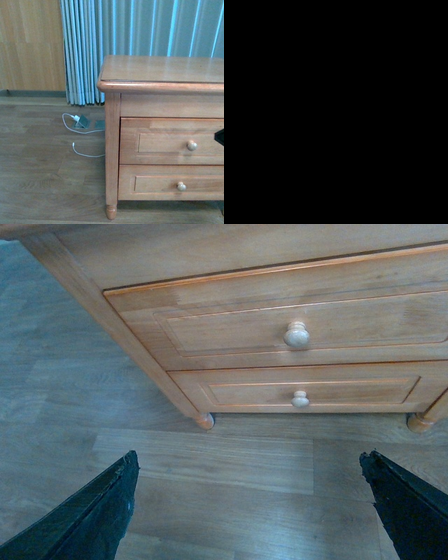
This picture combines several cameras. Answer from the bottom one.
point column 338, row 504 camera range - 48.6cm.
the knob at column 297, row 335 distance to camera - 26.6cm.
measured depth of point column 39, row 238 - 22.6cm.
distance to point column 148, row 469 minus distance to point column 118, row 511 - 53.5cm.
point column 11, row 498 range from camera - 68.1cm.
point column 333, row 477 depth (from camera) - 50.9cm.
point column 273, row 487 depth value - 52.9cm.
